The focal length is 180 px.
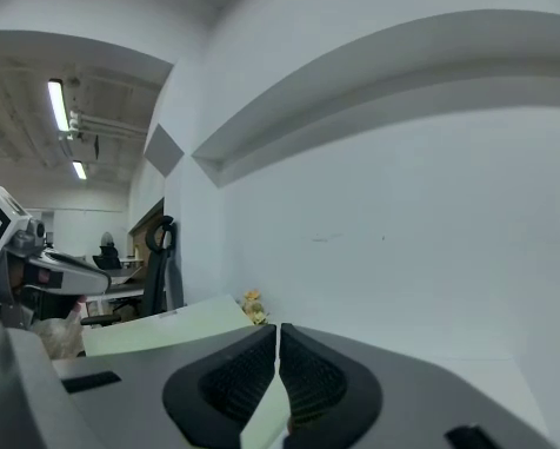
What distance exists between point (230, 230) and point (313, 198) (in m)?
0.46

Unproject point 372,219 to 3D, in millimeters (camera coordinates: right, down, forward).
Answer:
(229, -14, 412)

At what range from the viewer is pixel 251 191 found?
2.388 ft

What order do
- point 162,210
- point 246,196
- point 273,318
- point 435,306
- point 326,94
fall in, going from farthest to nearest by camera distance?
point 162,210 → point 246,196 → point 273,318 → point 326,94 → point 435,306

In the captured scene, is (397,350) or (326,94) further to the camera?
(326,94)

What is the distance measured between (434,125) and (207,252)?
3.210ft

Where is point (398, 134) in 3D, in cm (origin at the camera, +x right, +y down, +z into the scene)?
(29.1, -22.8, 37.3)

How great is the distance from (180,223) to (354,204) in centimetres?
73.9

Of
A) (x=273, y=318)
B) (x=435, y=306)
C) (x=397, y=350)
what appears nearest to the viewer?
(x=435, y=306)

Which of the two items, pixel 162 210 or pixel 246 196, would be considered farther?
pixel 162 210

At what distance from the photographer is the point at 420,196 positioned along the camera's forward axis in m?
0.34

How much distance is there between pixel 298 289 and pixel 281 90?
2.013 ft

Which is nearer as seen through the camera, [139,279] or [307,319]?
[307,319]

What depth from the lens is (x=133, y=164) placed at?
363.3 cm

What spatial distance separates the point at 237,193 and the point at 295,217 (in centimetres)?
35.3

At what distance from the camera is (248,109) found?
54.4cm

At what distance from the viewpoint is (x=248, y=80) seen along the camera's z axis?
52.2 cm

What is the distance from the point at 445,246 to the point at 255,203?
0.62 metres

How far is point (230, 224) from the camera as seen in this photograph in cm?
82.3

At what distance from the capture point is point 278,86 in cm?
45.1

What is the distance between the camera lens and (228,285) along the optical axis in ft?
2.67

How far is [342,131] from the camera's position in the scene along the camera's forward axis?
47.4cm

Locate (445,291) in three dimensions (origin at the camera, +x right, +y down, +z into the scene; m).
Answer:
(0.360, 0.140, 0.285)
